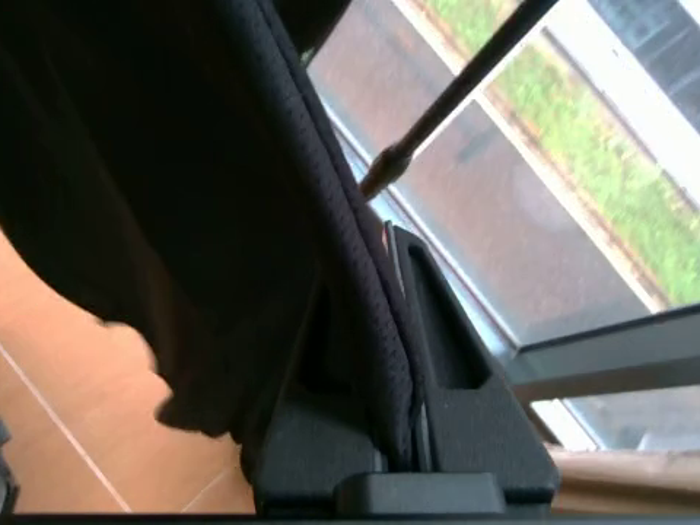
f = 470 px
What's the camera depth reading for the surface at column 535, row 277 (m)?

Approximately 1.36 metres

depth check: the surface at column 563, row 366 vs the surface at column 623, row 204, which is farther

The surface at column 563, row 366

The surface at column 592, row 327 further away than the surface at column 603, row 231? Answer yes or no.

Yes

